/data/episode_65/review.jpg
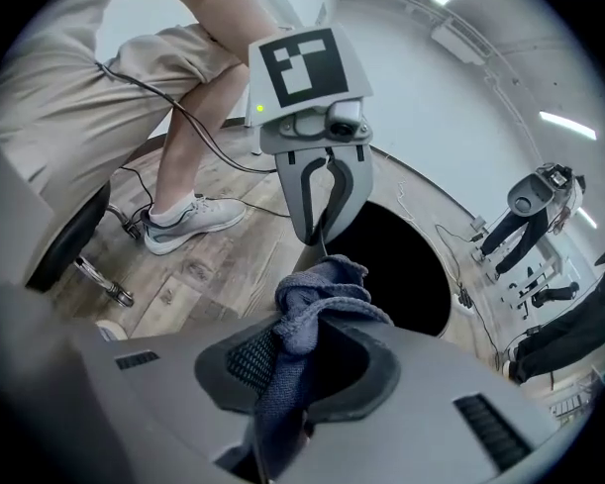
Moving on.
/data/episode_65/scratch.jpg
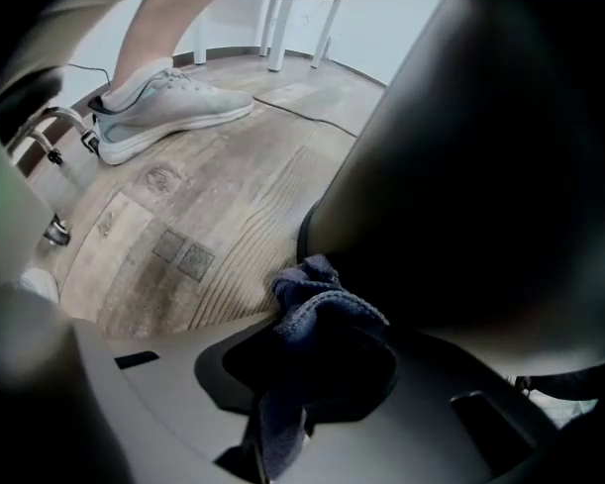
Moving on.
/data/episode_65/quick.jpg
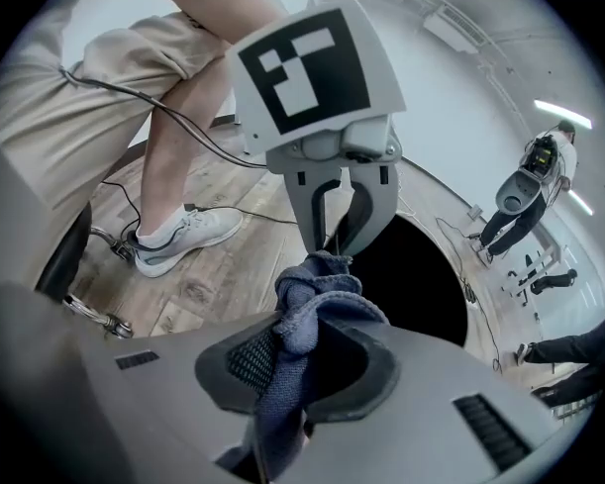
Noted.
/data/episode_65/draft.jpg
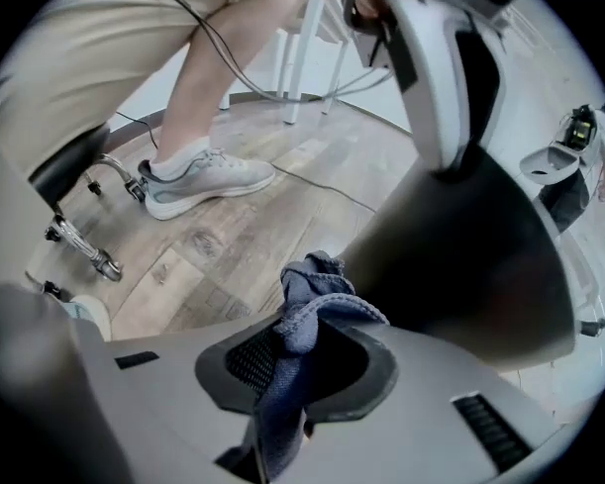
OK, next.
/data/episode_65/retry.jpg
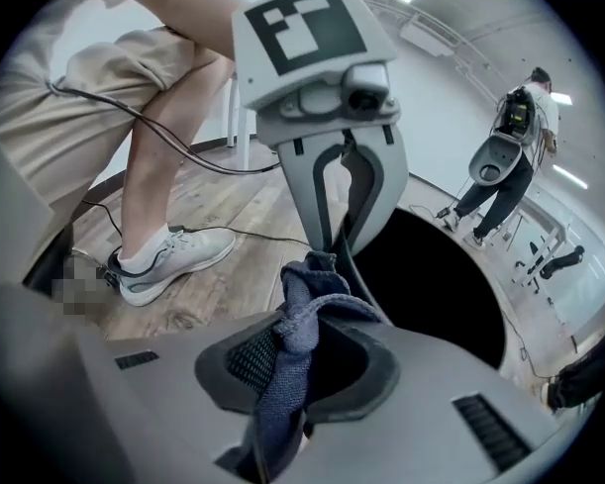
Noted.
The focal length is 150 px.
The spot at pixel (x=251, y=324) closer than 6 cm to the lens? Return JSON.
{"value": false}

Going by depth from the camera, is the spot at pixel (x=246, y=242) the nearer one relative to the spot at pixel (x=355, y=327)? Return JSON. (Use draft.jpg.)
{"value": false}

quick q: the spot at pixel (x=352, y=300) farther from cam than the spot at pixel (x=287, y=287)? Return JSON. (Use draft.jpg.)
{"value": false}

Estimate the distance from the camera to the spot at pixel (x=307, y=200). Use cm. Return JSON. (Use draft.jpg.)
{"value_cm": 37.0}

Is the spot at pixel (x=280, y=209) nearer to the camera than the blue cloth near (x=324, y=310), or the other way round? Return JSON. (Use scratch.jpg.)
{"value": "blue cloth near (x=324, y=310)"}

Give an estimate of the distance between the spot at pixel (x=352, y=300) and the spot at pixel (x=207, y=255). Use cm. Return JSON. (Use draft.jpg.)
{"value_cm": 24.9}

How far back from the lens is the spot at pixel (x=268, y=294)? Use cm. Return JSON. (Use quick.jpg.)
{"value_cm": 34.0}

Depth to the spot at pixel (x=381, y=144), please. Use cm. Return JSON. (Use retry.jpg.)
{"value_cm": 8.7}

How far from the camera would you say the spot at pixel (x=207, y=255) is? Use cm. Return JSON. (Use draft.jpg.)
{"value_cm": 23.7}

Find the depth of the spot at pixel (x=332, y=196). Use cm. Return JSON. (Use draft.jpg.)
{"value_cm": 40.3}

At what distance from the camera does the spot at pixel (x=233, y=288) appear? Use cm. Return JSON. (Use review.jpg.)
{"value_cm": 32.8}

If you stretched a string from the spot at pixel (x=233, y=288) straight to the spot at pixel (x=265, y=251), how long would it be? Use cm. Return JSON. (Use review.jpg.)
{"value_cm": 13.7}

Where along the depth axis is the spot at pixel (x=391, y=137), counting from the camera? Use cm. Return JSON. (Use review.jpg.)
{"value_cm": 229.4}

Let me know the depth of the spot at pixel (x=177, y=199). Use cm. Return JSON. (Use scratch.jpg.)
{"value_cm": 14.6}

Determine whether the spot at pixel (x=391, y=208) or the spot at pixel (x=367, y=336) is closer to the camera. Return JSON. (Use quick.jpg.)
{"value": "spot at pixel (x=367, y=336)"}

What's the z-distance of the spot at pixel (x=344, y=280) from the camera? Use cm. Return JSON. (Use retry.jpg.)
{"value_cm": 10.8}

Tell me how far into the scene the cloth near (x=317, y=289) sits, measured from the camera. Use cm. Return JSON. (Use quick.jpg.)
{"value_cm": 10.8}

